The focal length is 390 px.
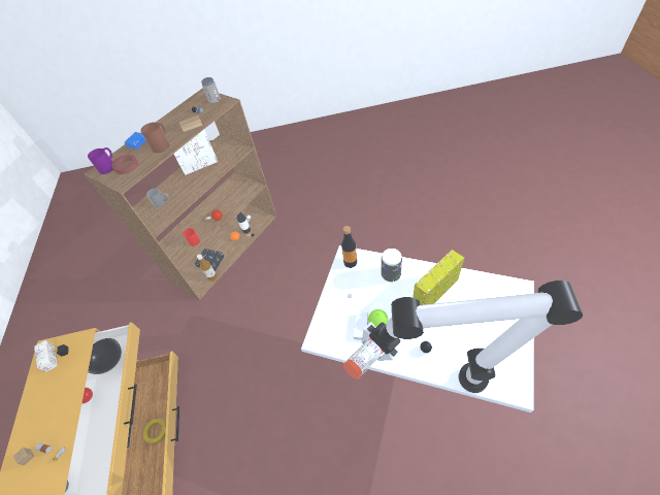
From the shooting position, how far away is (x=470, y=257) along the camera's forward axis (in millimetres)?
2388

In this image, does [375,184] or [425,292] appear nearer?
[425,292]

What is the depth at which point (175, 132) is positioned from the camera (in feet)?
6.287

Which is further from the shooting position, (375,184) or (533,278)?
(375,184)

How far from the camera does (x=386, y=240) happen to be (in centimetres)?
253.4

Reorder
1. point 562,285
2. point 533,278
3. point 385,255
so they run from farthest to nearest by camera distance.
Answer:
point 533,278 > point 385,255 > point 562,285

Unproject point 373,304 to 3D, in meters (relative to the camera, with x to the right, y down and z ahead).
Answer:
(0.178, 0.233, 1.573)

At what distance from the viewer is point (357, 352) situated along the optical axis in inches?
45.73

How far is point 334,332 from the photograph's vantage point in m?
1.517

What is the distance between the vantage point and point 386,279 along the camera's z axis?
5.330ft

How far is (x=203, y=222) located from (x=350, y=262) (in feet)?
3.739

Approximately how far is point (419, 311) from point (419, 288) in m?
0.484

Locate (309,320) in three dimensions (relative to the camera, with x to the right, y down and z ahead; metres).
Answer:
(-0.116, 0.421, 2.241)

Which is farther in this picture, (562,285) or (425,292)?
(425,292)

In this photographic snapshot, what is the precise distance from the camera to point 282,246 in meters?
2.594

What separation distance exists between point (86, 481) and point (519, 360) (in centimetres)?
170.1

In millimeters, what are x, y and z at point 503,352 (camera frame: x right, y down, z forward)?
(494, 297, 1100)

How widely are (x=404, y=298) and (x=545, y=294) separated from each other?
1.068 ft

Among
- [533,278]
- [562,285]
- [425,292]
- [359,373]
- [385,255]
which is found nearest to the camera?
[562,285]

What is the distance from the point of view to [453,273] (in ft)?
4.894

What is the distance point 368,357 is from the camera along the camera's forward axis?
1148 mm

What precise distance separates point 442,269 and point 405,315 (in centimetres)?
57.3

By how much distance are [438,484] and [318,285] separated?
3.909 ft
